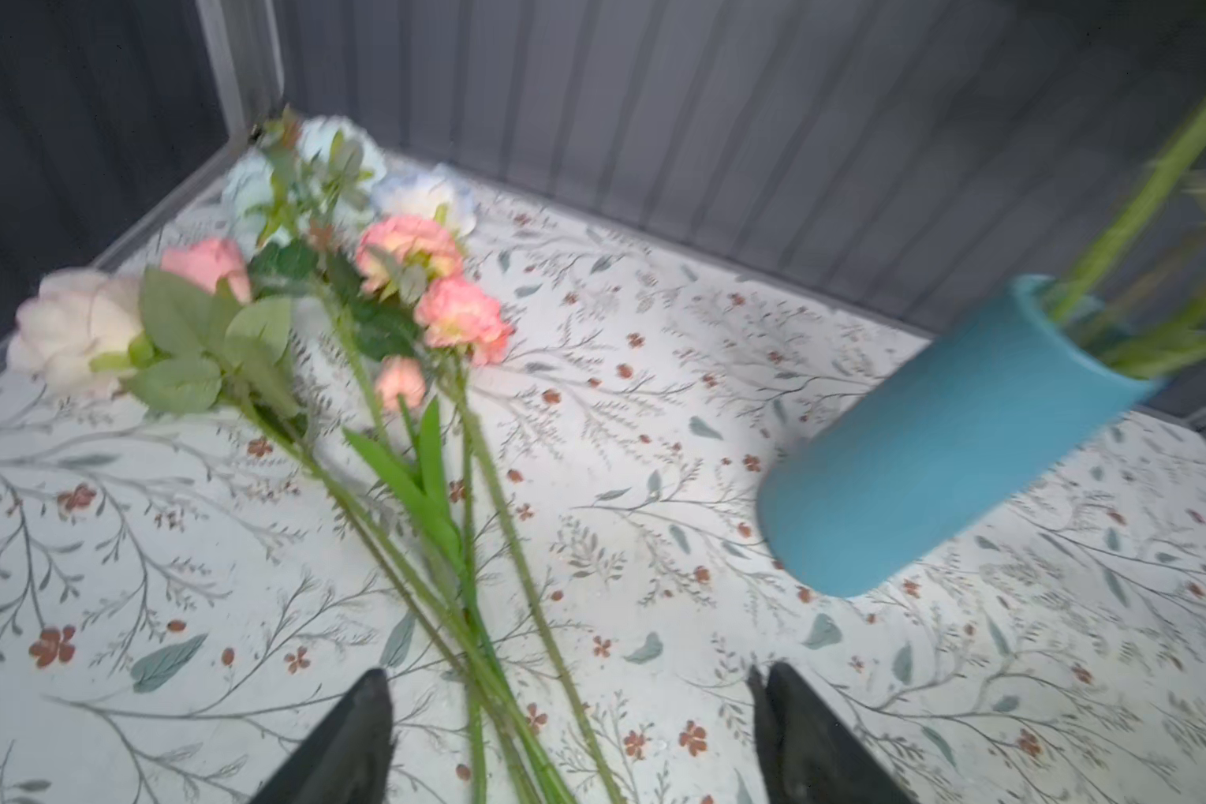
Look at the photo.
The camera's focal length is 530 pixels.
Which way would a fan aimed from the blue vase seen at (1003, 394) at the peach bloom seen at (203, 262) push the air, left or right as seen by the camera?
left
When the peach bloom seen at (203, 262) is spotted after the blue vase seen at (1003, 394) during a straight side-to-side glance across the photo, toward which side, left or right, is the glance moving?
left
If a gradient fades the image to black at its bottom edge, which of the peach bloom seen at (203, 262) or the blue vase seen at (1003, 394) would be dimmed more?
the blue vase
